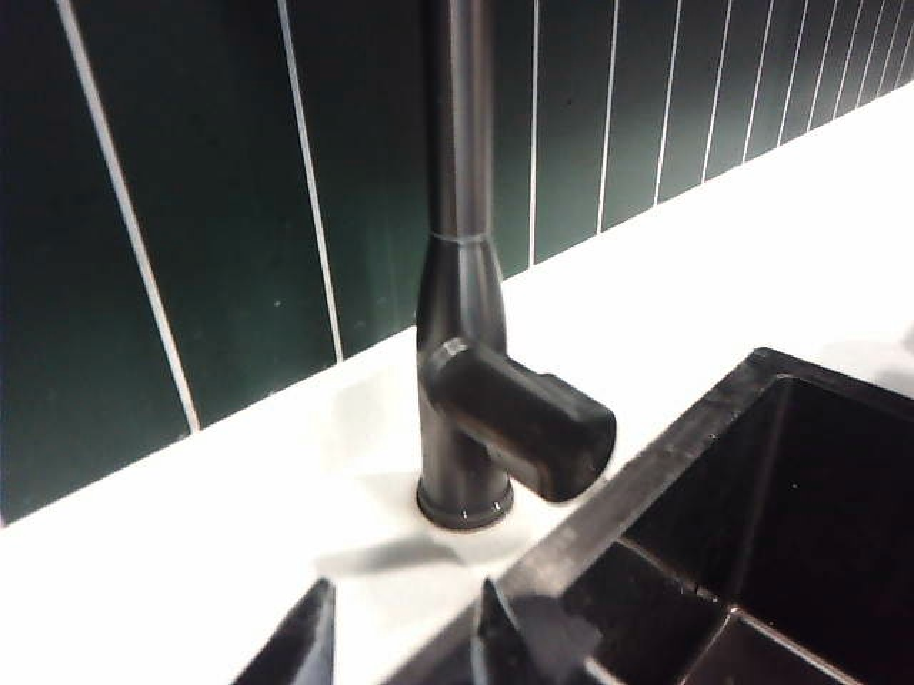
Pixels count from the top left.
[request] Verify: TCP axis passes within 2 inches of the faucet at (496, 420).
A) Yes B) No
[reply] B
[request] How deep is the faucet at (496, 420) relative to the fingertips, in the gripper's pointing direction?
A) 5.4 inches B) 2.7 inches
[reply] A
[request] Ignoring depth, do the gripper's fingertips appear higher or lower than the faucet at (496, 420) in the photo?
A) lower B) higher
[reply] A
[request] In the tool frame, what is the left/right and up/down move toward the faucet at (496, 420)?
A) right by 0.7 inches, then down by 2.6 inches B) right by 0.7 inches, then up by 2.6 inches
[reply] A
